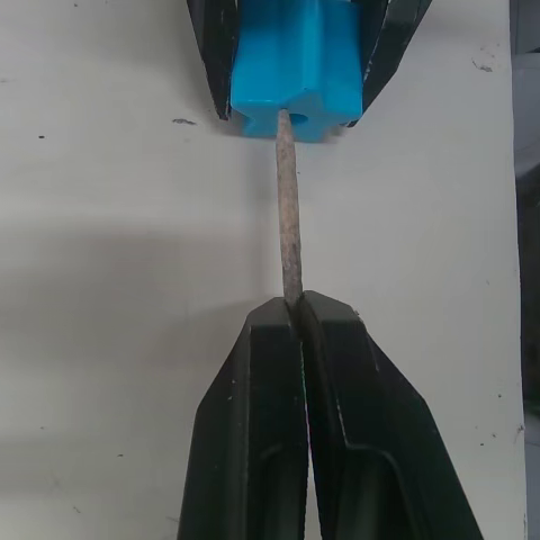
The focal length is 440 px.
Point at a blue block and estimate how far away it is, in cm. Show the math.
Pixel: (296, 64)
Edges: (233, 70), (360, 70)
Span in the image = 360 − 233 = 127 px
True span ≈ 2.8 cm
Distance = focal length × true span ÷ span in the image = 440 × 2.8 ÷ 127 = 9.7 cm
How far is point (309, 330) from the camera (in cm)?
8.2
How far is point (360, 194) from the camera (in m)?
0.118
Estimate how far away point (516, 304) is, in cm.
12.5
